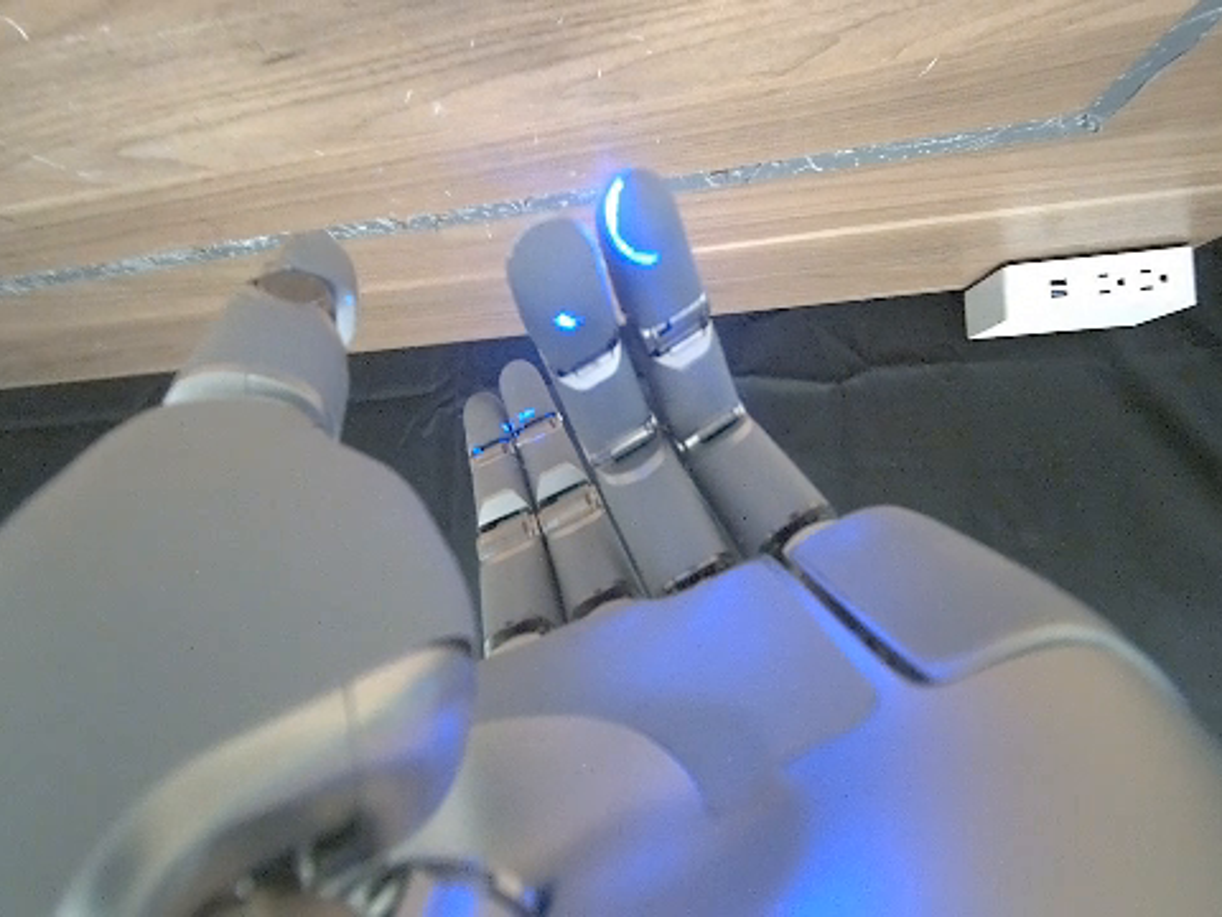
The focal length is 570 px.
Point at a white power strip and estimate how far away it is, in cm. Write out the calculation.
Location: (1085, 286)
Opposite edges: (1077, 259), (1084, 330)
Span in pixels = √((1084 - 1077)² + (330 - 259)²) = 71 px
Physical span ≈ 6.1 cm
Depth = focal length × physical span / span in pixels = 570 × 6.1 / 71 = 49.0 cm
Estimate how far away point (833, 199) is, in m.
0.35
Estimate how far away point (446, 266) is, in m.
0.41
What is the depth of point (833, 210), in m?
0.36
